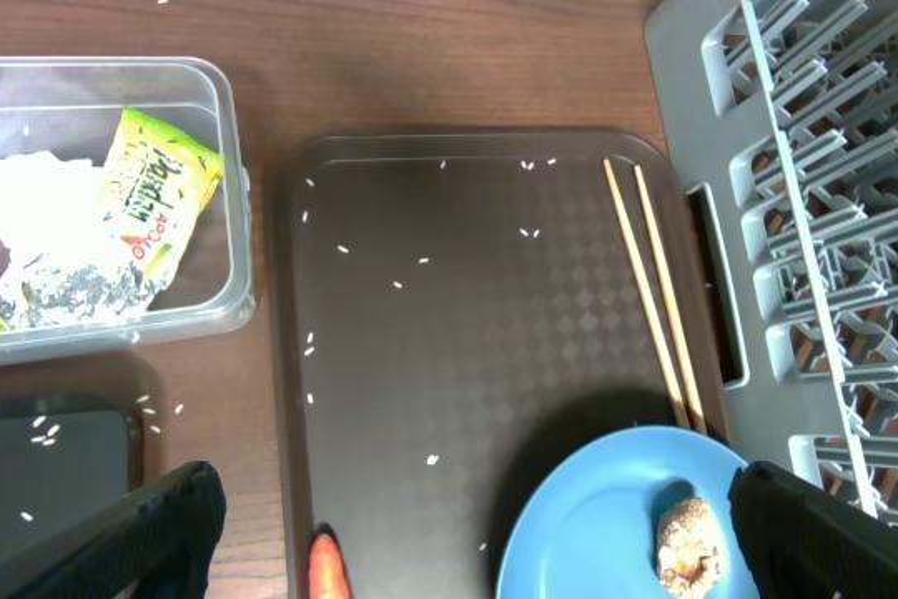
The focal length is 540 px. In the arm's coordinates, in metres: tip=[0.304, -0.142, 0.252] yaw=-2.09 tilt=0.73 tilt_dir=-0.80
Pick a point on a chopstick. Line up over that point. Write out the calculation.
Chopstick: pixel (619, 205)
Going straight down, the gripper lands at: (378, 447)
Offset right in the picture ≈ 0.168 m
Offset up in the picture ≈ 0.177 m
Picture right, in the arm's axes = (cos(yaw), sin(yaw)) = (cos(-2.09), sin(-2.09)) = (-0.496, -0.868)
Picture up, in the arm's axes = (-sin(yaw), cos(yaw)) = (0.868, -0.496)
Move = offset right · picture right + offset up · picture up = 0.168 · (-0.496, -0.868) + 0.177 · (0.868, -0.496) = (0.070, -0.234) m
New position = tip + move = (0.304, -0.142) + (0.070, -0.234) = (0.374, -0.376) m
Distance to move = √(0.070² + (-0.234)²) = 0.244 m
Lined up before moving (within 0.02 m)? 0.244 ≥ 0.02, so no
